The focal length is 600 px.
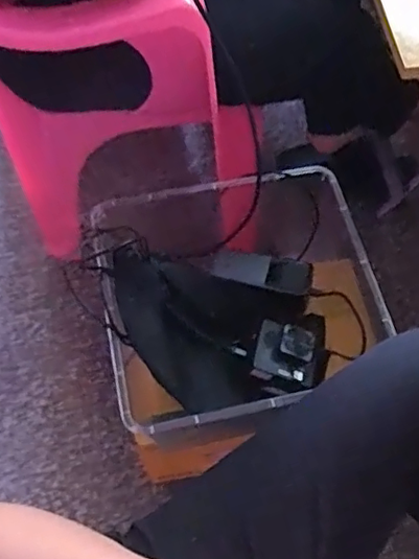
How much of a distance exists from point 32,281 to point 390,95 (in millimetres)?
715

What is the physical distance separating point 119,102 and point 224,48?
174 millimetres

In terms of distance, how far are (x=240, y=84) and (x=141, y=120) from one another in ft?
0.586

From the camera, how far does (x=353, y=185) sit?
4.233ft

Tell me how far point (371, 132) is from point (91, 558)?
99.2 centimetres

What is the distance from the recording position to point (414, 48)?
797 millimetres

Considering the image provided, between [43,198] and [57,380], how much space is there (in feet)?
1.109

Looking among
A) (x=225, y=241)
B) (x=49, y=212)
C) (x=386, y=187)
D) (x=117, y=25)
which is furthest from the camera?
(x=386, y=187)

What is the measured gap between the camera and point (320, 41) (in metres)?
0.942

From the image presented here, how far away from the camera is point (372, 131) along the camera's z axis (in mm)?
1166

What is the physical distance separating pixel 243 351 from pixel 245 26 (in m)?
0.465

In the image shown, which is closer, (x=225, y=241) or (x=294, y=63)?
(x=225, y=241)

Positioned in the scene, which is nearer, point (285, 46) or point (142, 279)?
point (142, 279)

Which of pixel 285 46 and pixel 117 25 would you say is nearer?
pixel 117 25

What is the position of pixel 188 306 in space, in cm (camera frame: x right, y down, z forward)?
(-2.4, 3.6, 74.9)

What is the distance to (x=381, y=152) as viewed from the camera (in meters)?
1.213

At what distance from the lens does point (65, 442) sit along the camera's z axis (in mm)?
952

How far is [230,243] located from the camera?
803 mm

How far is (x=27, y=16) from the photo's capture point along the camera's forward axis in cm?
70.4

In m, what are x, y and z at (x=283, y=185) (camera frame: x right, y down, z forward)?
(0.095, -0.115, 0.768)

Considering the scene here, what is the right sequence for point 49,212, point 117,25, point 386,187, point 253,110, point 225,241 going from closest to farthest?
point 117,25 → point 225,241 → point 253,110 → point 49,212 → point 386,187

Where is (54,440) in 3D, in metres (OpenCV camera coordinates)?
(-0.242, 0.256, 0.953)

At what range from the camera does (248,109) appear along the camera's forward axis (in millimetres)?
889
